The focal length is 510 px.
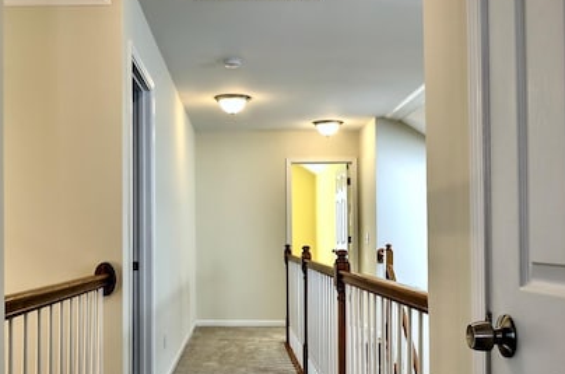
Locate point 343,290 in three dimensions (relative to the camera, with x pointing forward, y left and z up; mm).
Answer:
(2534, -296, -513)

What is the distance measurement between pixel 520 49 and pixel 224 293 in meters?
5.84

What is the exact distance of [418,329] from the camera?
1.55 meters

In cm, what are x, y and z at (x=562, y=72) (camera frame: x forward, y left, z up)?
(82, -41, 17)

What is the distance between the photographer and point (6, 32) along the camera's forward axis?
2472mm

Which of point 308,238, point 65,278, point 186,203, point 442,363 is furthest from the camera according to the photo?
point 308,238

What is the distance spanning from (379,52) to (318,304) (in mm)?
1960

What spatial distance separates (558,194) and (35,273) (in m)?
2.30

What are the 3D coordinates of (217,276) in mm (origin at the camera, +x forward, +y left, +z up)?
(6443, 837, -1147)

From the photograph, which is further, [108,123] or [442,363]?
[108,123]

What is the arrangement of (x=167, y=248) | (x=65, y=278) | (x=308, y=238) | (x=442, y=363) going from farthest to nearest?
1. (x=308, y=238)
2. (x=167, y=248)
3. (x=65, y=278)
4. (x=442, y=363)

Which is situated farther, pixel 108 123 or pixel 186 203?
pixel 186 203

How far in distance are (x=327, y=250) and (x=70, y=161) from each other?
6671 mm

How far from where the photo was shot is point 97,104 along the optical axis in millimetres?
2508

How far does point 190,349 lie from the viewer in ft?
16.3

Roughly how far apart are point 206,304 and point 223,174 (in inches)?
65.9

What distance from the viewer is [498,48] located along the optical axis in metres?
1.00

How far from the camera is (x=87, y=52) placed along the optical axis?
253 cm

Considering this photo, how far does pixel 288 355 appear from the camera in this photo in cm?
477

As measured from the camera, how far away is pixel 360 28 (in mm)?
3546

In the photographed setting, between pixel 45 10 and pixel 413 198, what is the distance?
186 inches

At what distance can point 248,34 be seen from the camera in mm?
3524
